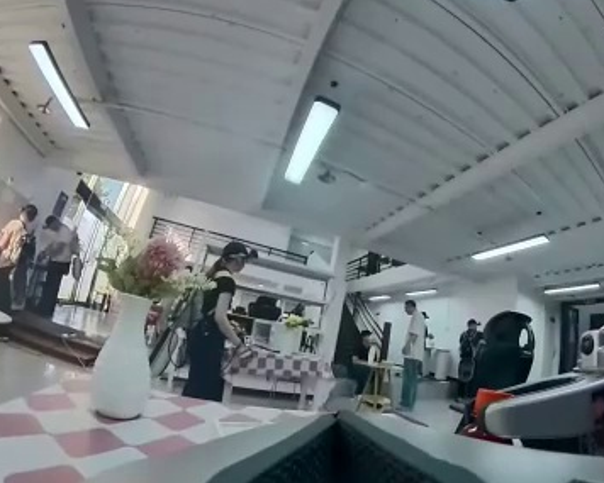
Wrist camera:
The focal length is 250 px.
Please tell me the depth of pixel (x=457, y=105) as seen from the camera. A rough figure will do. Answer: about 1.8m
I want to know how far pixel (x=457, y=105) is from pixel (x=435, y=56). A rough figure will do. Answer: about 0.5m
What distance separates pixel (x=557, y=226) from the camera? A rough figure will do. Answer: about 2.6m
